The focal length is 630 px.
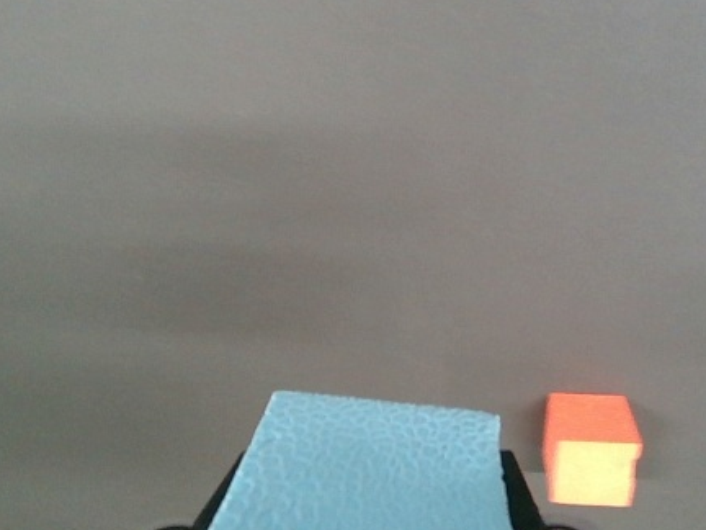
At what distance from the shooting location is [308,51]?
436 millimetres

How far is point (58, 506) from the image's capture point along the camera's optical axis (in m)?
0.663

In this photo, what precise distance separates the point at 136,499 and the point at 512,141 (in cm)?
50.0

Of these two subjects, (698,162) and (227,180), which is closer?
(698,162)

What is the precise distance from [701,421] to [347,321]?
307 mm

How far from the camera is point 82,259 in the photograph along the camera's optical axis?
53.6 cm

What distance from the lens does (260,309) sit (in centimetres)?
52.8

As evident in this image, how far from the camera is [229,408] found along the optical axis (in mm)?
576

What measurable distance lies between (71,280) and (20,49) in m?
0.183

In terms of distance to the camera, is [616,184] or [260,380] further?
[260,380]

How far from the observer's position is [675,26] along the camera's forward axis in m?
0.389

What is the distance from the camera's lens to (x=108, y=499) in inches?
25.53

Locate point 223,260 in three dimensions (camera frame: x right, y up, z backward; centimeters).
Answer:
(-10.2, 0.3, -51.4)

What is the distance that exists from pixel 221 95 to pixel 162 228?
0.119 meters

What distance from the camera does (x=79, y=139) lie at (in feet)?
1.616

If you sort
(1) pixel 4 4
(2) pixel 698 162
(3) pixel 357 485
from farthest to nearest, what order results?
(1) pixel 4 4, (2) pixel 698 162, (3) pixel 357 485

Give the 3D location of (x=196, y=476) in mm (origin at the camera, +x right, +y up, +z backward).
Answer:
(-148, -202, -616)

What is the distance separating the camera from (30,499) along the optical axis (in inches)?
26.21

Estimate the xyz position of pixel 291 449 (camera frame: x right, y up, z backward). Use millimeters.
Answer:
(-13, -40, -139)

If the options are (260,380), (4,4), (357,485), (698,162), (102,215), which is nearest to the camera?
(357,485)

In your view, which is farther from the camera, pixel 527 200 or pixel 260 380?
pixel 260 380

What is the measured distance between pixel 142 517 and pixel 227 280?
11.64 inches

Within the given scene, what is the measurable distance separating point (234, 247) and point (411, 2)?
22.7 cm
